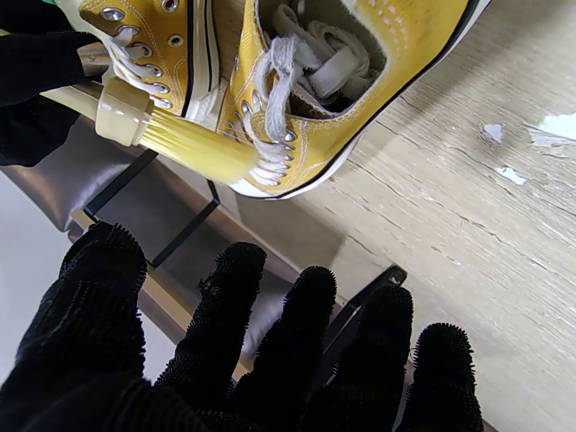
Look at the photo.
Depth of the brush at (125, 110) from the viewer?
A: 15.1 centimetres
B: 69.6 centimetres
C: 7.0 centimetres
D: 32.4 centimetres
Answer: A
does point (141, 229) exceed 100 centimetres in distance from the camera
A: Yes
B: No
Answer: B
Does point (186, 184) sit beyond the 100 centimetres mark from the camera?
A: No
B: Yes
Answer: A
How far away from the viewer does point (480, 217) sit?
A: 19.0 centimetres
B: 6.4 centimetres
C: 11.0 centimetres
Answer: A
Depth comparison between point (314, 247) and point (487, 251): which is farther?
A: point (487, 251)
B: point (314, 247)
Answer: B
Which is farther out, point (480, 193) or point (15, 81)?
A: point (480, 193)
B: point (15, 81)
Answer: A
Compute the norm of the vector from the brush at (125, 110) to point (186, 184).
A: 25.1 centimetres
B: 78.3 centimetres
C: 44.3 centimetres
D: 14.2 centimetres
Answer: C
